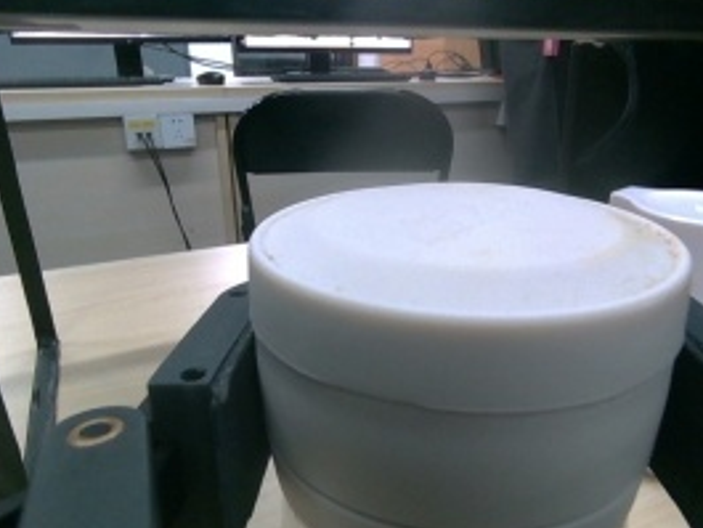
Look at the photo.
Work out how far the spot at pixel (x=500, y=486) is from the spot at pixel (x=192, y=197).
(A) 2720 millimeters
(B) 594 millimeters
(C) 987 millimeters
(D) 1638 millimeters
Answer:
D
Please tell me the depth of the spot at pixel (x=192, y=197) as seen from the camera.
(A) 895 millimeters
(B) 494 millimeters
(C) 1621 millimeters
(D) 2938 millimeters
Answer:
C
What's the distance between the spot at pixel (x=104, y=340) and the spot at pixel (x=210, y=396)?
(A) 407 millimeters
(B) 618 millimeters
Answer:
A
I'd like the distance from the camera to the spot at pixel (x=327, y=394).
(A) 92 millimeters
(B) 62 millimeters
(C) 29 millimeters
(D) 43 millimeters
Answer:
B
